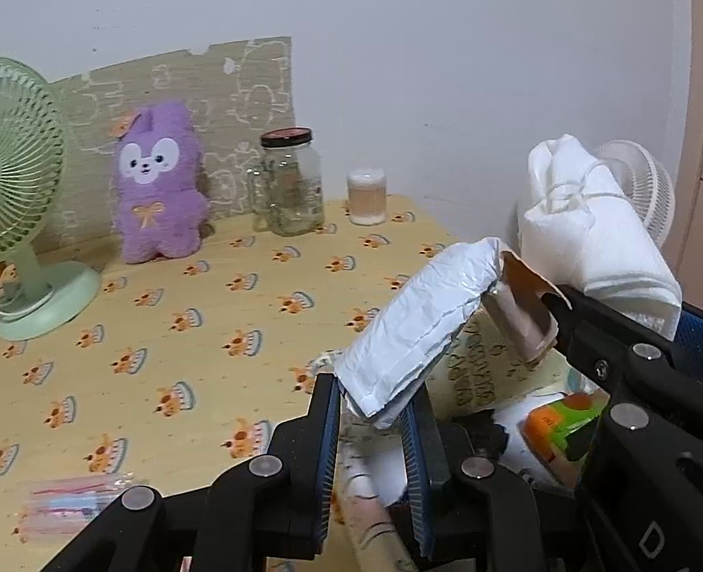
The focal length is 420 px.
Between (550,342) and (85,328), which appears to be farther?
(85,328)

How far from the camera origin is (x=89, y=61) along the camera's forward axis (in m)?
0.46

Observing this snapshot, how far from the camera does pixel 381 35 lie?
1.894 ft

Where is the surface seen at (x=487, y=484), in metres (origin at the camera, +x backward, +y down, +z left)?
(-0.069, 0.037, -0.025)

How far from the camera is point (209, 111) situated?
22.17 inches

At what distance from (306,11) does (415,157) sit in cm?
31.2

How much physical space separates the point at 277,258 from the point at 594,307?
0.45 meters

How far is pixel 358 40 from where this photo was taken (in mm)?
572

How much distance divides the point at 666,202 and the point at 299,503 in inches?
28.95

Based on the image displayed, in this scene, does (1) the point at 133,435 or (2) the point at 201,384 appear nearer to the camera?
(1) the point at 133,435

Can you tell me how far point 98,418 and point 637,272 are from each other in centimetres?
36.8

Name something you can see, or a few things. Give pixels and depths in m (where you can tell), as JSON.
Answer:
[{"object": "small cup", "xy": [367, 197], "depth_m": 0.573}, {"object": "glass jar", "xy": [289, 184]}, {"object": "clear plastic packet", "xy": [76, 503]}, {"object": "purple plush rabbit", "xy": [157, 184], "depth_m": 0.495}, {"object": "flat white padded packet", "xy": [422, 319], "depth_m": 0.100}, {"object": "yellow patterned table", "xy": [157, 347], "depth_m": 0.372}]

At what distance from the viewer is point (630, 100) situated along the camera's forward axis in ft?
2.51

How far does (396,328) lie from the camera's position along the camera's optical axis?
10.4 centimetres

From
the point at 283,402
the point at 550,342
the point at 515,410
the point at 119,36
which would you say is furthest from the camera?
the point at 119,36

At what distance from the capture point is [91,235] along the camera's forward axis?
585mm

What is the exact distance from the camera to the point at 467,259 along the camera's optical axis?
103 millimetres

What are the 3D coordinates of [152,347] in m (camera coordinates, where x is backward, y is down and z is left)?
(-0.373, 0.060, 0.195)
